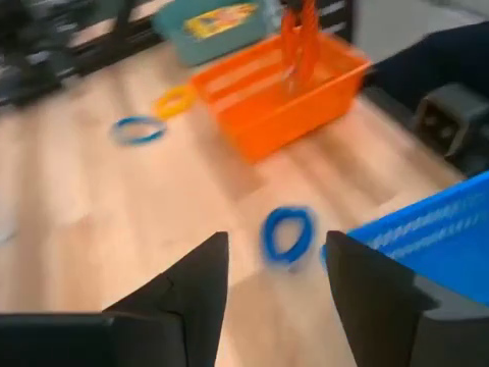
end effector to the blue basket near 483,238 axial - 12 cm
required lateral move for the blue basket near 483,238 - right
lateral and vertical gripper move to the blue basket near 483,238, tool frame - right by 16 cm and down by 6 cm
